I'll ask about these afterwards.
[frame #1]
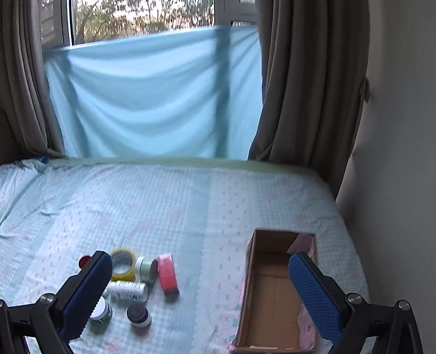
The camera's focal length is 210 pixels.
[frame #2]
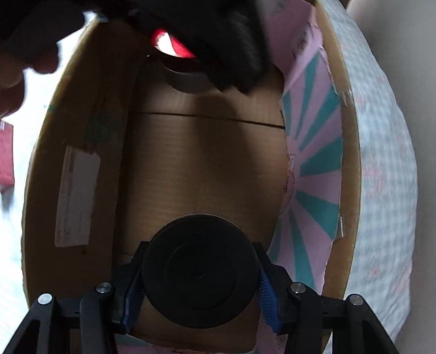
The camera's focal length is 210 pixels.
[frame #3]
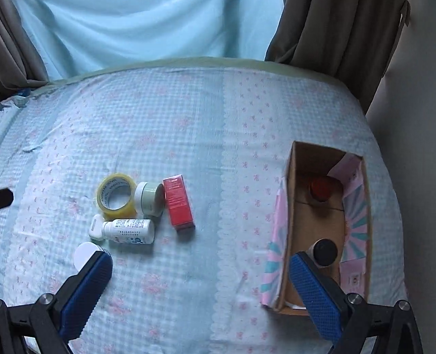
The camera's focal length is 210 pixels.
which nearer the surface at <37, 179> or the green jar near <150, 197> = The green jar near <150, 197>
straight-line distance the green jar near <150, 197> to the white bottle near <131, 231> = 7 centimetres
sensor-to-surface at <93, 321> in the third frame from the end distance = 37 centimetres
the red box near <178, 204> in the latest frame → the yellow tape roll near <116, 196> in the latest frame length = 16 centimetres
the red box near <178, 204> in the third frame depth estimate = 40 centimetres
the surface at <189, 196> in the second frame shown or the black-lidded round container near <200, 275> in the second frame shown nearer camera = The black-lidded round container near <200, 275> in the second frame shown
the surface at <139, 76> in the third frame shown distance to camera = 65 centimetres
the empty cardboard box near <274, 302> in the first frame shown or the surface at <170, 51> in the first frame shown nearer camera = The empty cardboard box near <274, 302> in the first frame shown
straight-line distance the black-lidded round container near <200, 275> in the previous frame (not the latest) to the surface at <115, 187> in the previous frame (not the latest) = 11 centimetres
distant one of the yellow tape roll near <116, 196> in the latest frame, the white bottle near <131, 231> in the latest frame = The yellow tape roll
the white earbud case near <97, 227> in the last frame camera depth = 38 centimetres
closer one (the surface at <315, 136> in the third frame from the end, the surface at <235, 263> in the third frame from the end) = The surface at <235, 263> in the third frame from the end
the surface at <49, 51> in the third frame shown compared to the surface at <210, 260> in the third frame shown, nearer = The surface at <210, 260> in the third frame shown
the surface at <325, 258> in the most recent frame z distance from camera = 33 centimetres
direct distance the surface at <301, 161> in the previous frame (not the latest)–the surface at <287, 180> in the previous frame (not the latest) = 3 centimetres
